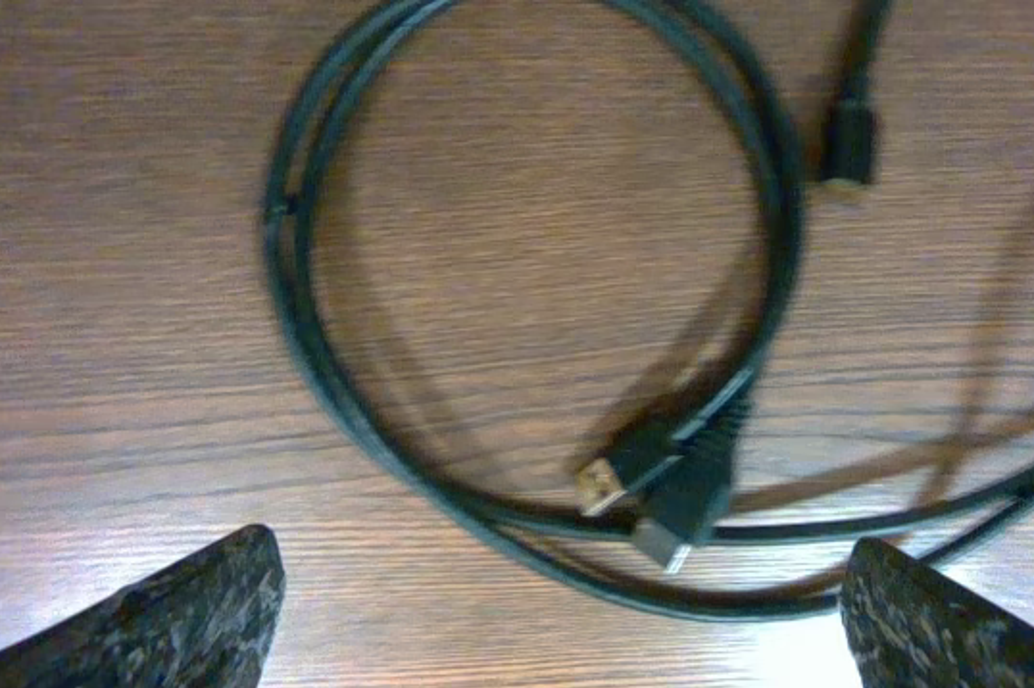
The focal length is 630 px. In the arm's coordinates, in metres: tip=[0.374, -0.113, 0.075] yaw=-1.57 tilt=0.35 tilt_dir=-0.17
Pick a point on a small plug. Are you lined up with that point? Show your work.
Small plug: at (640, 454)
Going straight down, the gripper lands at: (555, 432)
Offset right in the picture: about 0.023 m
Offset up in the picture: about -0.004 m
Picture right, in the arm's axes = (cos(yaw), sin(yaw)) = (cos(-1.57), sin(-1.57)) = (0.001, -1.000)
Picture up, in the arm's axes = (-sin(yaw), cos(yaw)) = (1.000, 0.001)
Move = offset right * picture right + offset up * picture up = 0.023 * (0.001, -1.000) + (-0.004) * (1.000, 0.001) = (-0.004, -0.023) m
New position = tip + move = (0.374, -0.113) + (-0.004, -0.023) = (0.370, -0.136) m
Length of the move = sqrt((-0.004)^2 + (-0.023)^2) = 0.023 m
Lined up (within 0.02 m)? 0.023 >= 0.02, so no
